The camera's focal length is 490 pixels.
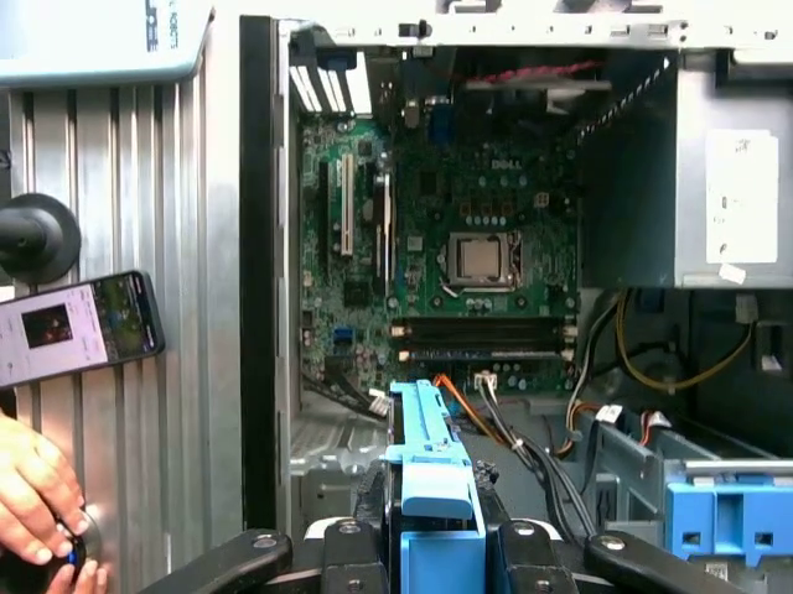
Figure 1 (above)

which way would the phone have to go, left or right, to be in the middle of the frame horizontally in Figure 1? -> right
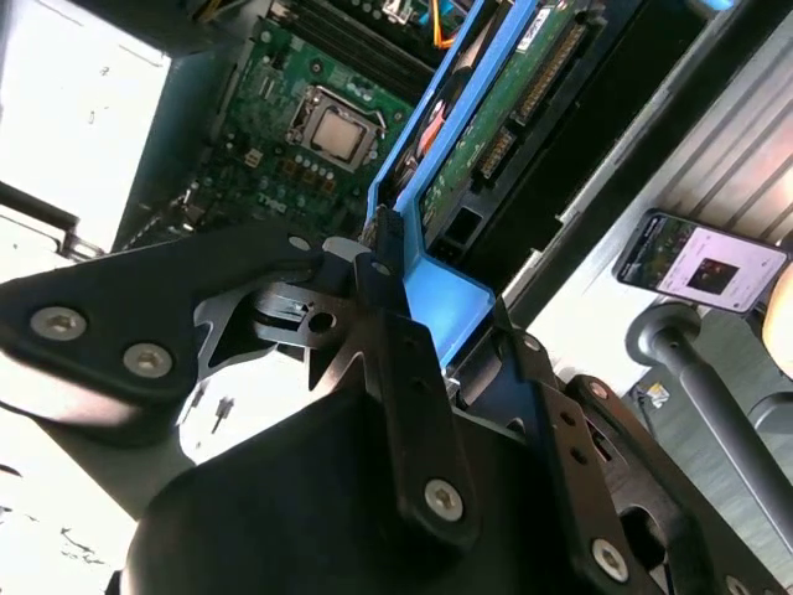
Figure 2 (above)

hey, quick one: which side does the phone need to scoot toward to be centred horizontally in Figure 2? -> left
